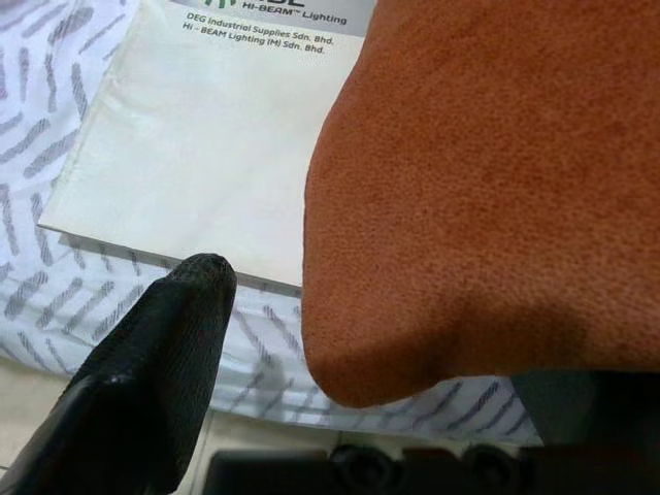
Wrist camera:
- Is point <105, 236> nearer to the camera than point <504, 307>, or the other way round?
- point <504, 307>
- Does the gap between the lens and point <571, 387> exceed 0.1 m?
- nope
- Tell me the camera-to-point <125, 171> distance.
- roughly 0.207 m
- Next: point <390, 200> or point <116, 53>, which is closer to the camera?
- point <390, 200>
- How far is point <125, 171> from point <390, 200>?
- roughly 0.174 m
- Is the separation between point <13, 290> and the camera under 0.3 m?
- yep
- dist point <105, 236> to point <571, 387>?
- roughly 0.201 m
